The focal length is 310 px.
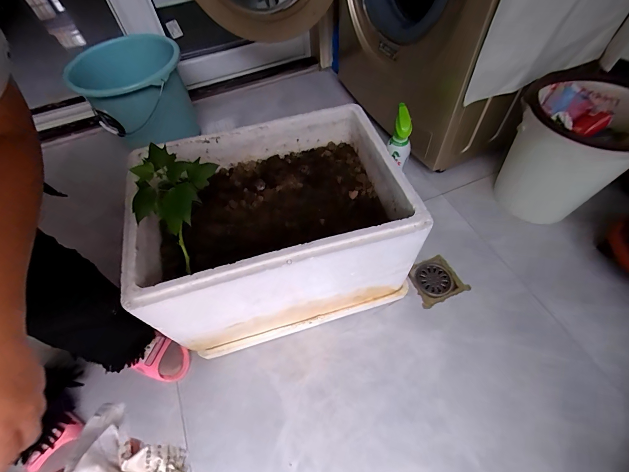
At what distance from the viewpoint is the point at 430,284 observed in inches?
29.56

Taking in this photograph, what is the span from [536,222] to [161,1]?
1.41 metres

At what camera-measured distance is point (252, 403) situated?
0.63m

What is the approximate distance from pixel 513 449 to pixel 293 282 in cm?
51.3

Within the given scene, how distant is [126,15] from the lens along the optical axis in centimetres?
100.2

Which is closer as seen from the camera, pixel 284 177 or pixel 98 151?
pixel 284 177

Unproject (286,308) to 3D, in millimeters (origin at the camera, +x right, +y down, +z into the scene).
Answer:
(-55, 142, 597)

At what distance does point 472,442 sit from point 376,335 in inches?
9.97

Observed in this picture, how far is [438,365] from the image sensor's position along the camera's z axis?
0.65 meters

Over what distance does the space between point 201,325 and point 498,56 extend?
79.1 cm

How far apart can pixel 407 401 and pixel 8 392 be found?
603 millimetres

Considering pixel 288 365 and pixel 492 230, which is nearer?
pixel 288 365

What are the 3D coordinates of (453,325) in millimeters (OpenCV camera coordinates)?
(312, 202, 690)

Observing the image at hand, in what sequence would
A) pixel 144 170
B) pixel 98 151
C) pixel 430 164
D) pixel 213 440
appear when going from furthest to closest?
1. pixel 98 151
2. pixel 430 164
3. pixel 213 440
4. pixel 144 170

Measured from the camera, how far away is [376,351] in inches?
26.59

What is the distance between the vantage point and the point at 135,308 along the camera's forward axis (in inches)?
16.89

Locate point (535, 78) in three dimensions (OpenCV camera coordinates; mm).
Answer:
(543, -388, 758)

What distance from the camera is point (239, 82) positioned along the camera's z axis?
1317mm

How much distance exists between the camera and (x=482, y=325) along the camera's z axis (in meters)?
0.69

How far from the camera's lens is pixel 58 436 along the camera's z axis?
0.57 meters

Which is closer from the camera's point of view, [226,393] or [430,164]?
[226,393]

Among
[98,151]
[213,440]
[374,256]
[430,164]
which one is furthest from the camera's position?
[98,151]

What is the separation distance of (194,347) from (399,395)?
424mm
